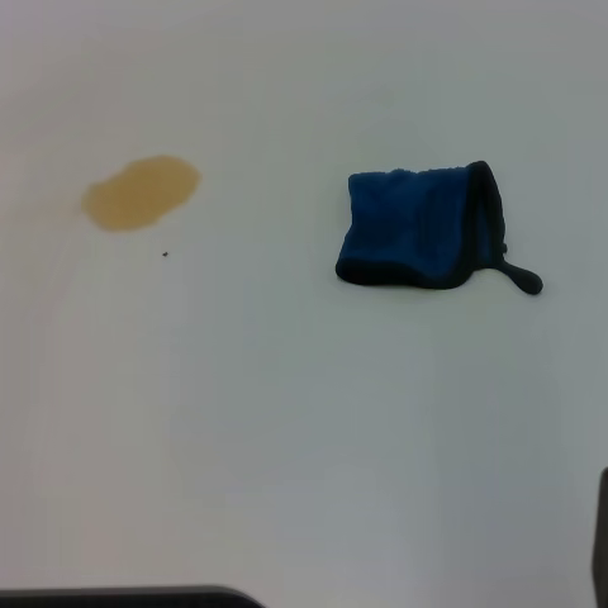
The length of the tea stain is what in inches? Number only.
3.5

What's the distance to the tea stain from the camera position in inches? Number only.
24.4

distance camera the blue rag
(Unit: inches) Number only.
22.6

